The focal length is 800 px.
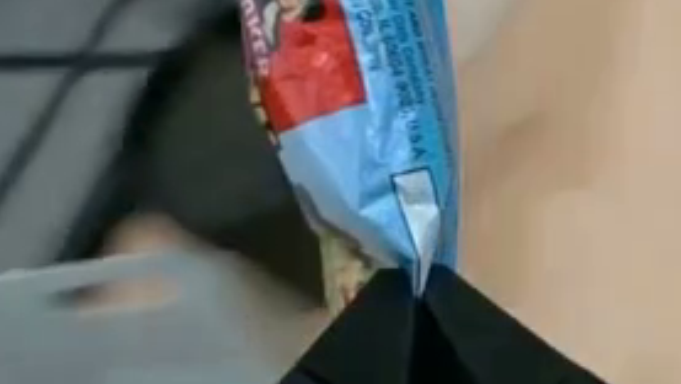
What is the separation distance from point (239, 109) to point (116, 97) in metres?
1.790

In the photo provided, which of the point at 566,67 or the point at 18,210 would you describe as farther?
the point at 18,210

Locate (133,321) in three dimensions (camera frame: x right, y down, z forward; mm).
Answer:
(-86, 54, 334)

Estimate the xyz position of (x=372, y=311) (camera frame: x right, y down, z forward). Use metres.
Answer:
(0.004, 0.013, 0.090)

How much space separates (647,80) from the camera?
1.168ft

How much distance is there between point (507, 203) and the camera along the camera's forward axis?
350 millimetres

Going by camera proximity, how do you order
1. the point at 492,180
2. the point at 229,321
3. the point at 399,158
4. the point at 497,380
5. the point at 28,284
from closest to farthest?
the point at 497,380, the point at 399,158, the point at 229,321, the point at 28,284, the point at 492,180

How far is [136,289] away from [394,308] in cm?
24.3

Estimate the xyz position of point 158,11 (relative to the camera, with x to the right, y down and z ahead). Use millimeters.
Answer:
(-503, -500, 2193)

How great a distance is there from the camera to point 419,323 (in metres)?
0.089

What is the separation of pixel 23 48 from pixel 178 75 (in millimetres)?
2234

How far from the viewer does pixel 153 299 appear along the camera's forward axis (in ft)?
1.042

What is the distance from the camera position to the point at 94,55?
7.167 ft

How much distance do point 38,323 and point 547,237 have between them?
21.6cm

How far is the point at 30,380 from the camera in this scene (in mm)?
348

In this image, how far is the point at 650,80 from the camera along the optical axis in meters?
0.355

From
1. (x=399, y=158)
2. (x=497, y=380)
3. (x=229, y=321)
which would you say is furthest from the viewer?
(x=229, y=321)

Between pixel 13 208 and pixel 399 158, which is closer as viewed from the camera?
pixel 399 158

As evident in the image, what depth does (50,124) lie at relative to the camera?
81.75 inches

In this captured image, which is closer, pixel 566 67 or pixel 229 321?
pixel 229 321

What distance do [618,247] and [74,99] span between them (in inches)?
77.79

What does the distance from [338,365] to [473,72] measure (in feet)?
1.122

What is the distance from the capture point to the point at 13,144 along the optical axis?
6.857 feet
